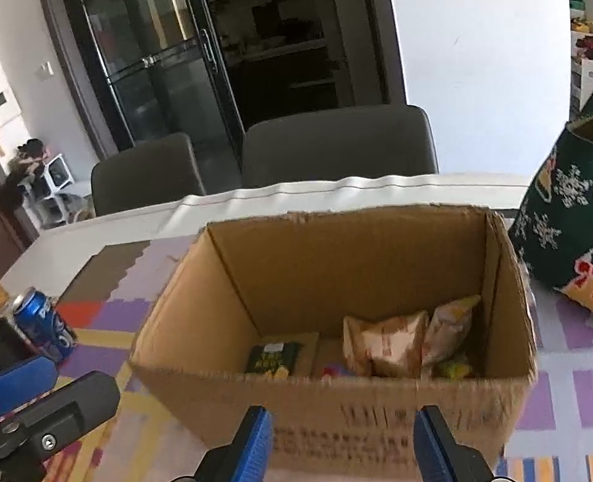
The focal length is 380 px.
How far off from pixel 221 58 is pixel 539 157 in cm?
133.3

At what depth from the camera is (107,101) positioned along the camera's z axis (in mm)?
1727

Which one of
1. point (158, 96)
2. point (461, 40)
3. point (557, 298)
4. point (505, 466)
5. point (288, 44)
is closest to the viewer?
point (505, 466)

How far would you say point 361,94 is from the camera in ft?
4.970

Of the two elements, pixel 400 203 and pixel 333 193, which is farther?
pixel 333 193

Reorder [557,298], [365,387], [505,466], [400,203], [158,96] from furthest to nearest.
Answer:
1. [158,96]
2. [400,203]
3. [557,298]
4. [505,466]
5. [365,387]

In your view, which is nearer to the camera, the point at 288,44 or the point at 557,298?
the point at 557,298

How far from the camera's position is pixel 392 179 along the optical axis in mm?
635

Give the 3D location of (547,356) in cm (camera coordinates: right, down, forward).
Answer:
(23.3, 10.0, 28.5)

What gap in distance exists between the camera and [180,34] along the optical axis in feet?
4.794

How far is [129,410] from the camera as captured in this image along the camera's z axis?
1.203 feet

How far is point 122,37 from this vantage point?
1.524m

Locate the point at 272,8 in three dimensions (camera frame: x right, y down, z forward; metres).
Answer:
(-0.302, -2.292, 3.213)

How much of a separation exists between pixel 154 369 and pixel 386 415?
0.133m

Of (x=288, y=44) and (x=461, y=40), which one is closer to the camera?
(x=461, y=40)

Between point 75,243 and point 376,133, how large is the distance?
29.05 inches

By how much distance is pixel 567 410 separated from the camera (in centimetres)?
23.6

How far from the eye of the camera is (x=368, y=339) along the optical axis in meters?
0.305

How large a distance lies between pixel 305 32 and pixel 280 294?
3.521 metres

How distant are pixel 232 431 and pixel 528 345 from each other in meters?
0.194

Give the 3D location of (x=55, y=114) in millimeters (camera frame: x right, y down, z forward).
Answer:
(-1348, -768, 1727)

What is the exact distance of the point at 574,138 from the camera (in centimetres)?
25.3

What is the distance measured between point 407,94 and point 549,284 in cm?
108.1
